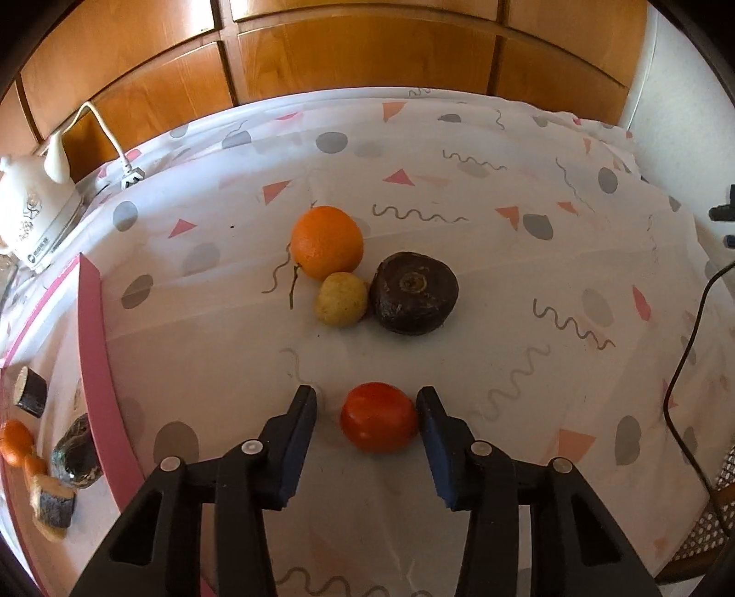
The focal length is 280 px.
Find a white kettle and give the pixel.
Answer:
(35, 208)

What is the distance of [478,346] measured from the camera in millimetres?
138

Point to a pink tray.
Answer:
(94,349)

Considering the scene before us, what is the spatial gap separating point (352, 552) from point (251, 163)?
11.75 inches

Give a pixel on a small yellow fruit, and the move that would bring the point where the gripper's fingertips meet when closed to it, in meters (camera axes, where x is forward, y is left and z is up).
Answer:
(341,299), offset (-0.002, 0.011, 0.044)

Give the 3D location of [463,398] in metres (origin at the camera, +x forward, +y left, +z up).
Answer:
(0.124, -0.046, -0.037)

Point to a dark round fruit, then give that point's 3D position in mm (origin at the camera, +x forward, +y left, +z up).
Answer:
(414, 293), at (128, -22, 12)

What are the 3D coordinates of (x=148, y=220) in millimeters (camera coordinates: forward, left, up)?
(196, 205, 95)

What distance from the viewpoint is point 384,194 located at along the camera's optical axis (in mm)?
203

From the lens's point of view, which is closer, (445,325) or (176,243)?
(445,325)

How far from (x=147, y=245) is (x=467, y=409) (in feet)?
0.854

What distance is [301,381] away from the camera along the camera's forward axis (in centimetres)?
12.8

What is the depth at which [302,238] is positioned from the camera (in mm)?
136

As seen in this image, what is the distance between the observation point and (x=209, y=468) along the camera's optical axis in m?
0.067

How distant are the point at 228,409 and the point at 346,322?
71 millimetres

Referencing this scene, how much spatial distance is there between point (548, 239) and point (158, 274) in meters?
0.295

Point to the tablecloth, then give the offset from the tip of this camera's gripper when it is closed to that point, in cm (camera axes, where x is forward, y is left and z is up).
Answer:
(506,321), offset (1.5, -7.9, 3.4)

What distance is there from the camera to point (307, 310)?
149 mm

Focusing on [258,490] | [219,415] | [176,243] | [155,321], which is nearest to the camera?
[258,490]

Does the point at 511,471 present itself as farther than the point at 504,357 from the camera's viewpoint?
No

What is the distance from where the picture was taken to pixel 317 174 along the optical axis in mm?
218

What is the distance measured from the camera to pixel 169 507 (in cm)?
4.5

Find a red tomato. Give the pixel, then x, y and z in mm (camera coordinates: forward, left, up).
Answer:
(379, 417), at (98, -5, -35)
